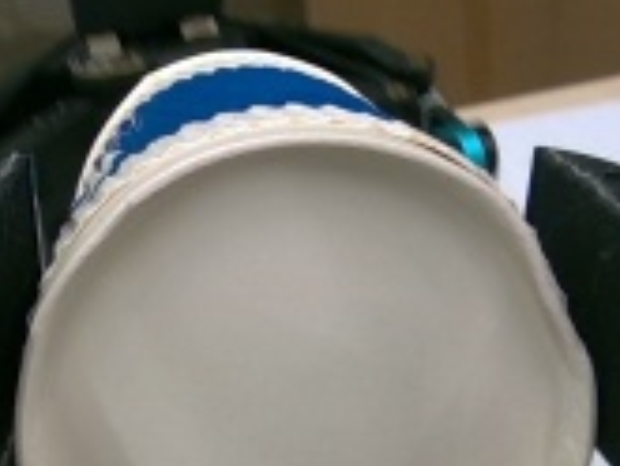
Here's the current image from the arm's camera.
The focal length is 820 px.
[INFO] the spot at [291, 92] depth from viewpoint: 103 mm
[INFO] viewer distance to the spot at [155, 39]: 224 mm
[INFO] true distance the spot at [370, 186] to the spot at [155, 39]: 160 mm
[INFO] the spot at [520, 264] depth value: 85 mm
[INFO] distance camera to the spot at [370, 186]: 80 mm
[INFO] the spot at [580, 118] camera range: 605 mm
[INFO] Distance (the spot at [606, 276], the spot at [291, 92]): 42 mm
